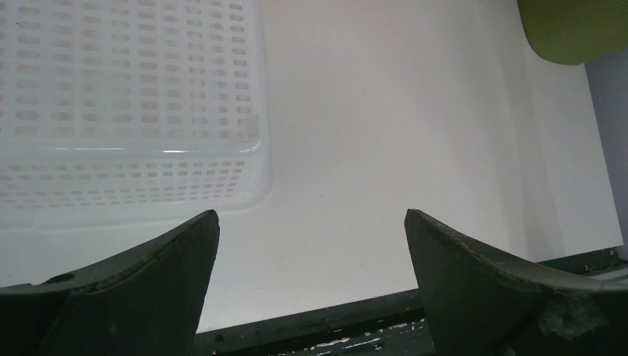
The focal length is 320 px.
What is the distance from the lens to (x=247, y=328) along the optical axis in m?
0.312

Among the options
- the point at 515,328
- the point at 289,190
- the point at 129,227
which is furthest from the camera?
the point at 289,190

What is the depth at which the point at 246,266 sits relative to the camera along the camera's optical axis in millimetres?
319

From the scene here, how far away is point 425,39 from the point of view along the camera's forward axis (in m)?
0.477

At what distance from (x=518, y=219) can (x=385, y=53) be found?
0.335 metres

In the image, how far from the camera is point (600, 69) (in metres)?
0.672

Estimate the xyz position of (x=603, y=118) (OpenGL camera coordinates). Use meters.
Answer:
(0.607, 0.128, -0.665)

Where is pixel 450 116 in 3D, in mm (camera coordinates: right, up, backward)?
(202, 93, -473)

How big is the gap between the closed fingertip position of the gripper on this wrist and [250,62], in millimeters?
148

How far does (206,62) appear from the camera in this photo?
0.228 metres

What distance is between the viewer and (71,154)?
0.192 metres

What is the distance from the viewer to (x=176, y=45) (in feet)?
0.727

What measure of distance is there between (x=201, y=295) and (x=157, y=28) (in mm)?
188

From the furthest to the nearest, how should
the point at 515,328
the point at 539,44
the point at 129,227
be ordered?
the point at 539,44, the point at 129,227, the point at 515,328

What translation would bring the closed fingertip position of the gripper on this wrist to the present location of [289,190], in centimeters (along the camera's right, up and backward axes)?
(-2.7, 0.6, -20.1)

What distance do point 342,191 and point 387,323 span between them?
0.165 meters

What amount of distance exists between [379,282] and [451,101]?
0.291 metres

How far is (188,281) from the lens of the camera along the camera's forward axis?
4.46 inches

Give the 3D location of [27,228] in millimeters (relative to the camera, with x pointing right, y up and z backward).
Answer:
(-232, -39, -253)

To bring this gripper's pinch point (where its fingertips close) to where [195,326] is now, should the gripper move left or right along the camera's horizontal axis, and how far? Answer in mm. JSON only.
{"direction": "left", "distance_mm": 44}

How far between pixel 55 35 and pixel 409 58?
40.5cm

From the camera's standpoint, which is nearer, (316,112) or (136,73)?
(136,73)

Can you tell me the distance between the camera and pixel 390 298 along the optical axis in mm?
384

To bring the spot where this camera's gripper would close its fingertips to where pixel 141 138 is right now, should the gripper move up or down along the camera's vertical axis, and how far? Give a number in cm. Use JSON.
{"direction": "up", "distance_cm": 4.4}

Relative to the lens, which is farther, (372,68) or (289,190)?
(372,68)

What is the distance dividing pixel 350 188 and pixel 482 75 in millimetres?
327
